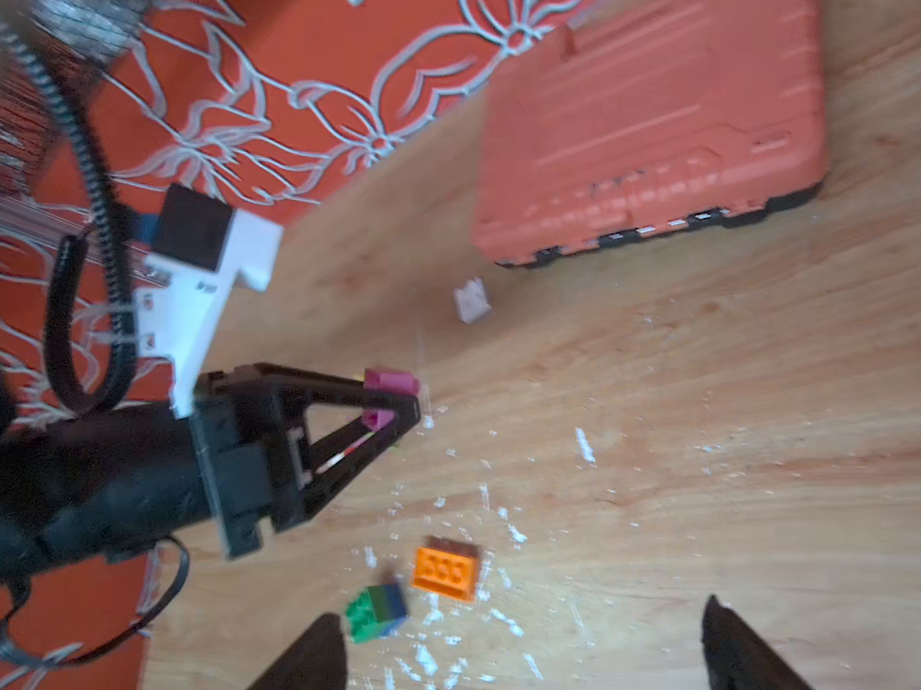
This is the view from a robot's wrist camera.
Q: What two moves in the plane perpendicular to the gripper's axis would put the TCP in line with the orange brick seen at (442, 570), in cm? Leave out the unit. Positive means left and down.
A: [7.5, 22.7]
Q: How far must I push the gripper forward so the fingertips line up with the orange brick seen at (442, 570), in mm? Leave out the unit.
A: 218
